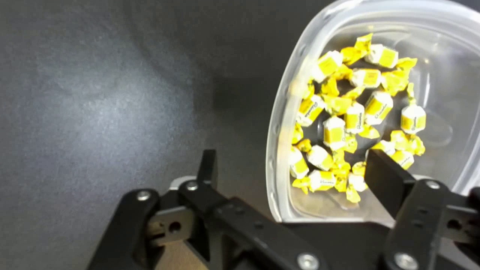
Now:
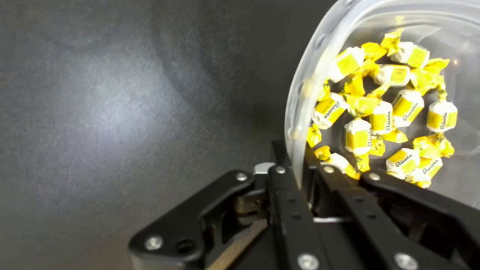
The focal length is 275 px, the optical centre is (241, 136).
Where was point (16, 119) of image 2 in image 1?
[39, 167]
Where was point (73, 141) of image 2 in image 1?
[94, 179]
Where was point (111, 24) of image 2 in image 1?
[116, 71]
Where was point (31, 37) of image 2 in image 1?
[44, 93]
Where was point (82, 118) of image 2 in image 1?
[99, 157]
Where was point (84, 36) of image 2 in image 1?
[92, 85]
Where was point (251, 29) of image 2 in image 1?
[242, 57]
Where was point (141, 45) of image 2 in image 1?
[145, 86]
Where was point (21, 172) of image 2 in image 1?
[49, 214]
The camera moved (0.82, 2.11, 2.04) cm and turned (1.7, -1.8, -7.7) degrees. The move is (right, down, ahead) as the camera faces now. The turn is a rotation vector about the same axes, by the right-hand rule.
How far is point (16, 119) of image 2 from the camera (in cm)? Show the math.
In image 1: (39, 167)
Lens distortion: small
Without the rotation = (39, 167) rotated by (-1.7, 1.8, 7.7) degrees = (49, 148)
Parallax in x = 49 - 16 = 33 px
Pixels from centre = 49 - 241 = -192 px
Depth = (focal length × move right - pixels from centre × move ahead) / parallax = (275 × 0.82 - (-192) × 2.04) / 33 = (225.5 - (-391.68)) / 33 = 617.18 / 33 = 18.7 cm
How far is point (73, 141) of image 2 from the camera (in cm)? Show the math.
In image 1: (94, 179)
Lens distortion: small
Without the rotation = (94, 179) rotated by (-1.7, 1.8, 7.7) degrees = (99, 167)
Parallax in x = 99 - 73 = 26 px
Pixels from centre = 99 - 241 = -142 px
Depth = (focal length × move right - pixels from centre × move ahead) / parallax = (275 × 0.82 - (-142) × 2.04) / 26 = (225.5 - (-289.68)) / 26 = 515.18 / 26 = 19.8 cm
